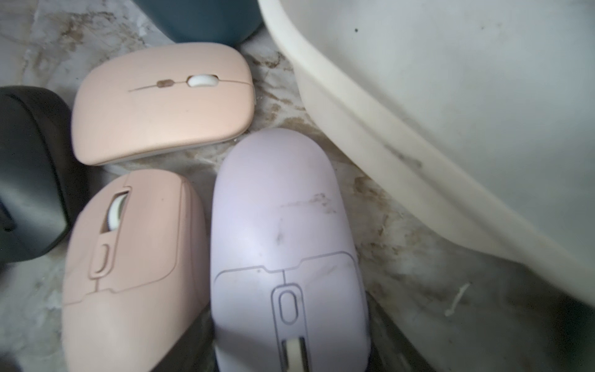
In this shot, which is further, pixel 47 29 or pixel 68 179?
pixel 47 29

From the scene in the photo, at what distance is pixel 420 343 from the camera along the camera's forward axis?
97 mm

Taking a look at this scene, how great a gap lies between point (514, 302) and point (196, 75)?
18.6cm

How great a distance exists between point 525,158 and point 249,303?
14.3cm

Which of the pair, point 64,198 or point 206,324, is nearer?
point 206,324

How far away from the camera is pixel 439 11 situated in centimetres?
12.2

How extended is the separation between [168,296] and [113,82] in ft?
0.35

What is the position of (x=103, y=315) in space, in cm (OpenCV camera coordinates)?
(-7.0, 4.5, 7.7)

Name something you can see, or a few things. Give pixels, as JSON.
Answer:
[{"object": "lilac mouse", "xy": [283, 225]}]

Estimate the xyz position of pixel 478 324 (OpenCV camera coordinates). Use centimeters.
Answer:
(8.6, 6.0, 9.6)

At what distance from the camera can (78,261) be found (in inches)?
3.43

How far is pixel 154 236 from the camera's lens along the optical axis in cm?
8.7

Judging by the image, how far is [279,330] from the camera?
0.212 feet

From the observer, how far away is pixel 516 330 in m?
0.10

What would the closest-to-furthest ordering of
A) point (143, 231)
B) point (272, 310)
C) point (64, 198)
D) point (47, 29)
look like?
1. point (272, 310)
2. point (143, 231)
3. point (64, 198)
4. point (47, 29)

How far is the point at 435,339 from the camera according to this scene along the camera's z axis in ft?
0.32

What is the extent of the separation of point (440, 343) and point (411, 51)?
0.465 feet

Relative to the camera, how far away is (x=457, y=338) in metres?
0.10
